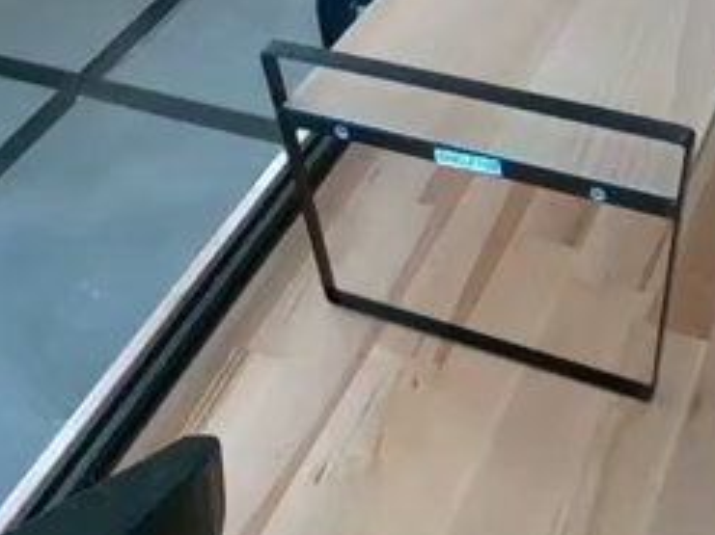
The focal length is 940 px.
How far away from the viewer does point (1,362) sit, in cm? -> 175.6 centimeters
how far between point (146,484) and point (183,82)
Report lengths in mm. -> 2283 millimeters
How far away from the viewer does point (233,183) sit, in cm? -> 200.5 centimeters
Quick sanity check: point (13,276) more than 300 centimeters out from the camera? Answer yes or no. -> no
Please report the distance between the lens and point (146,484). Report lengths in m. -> 0.093 meters
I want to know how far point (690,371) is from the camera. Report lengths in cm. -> 49.5 centimeters
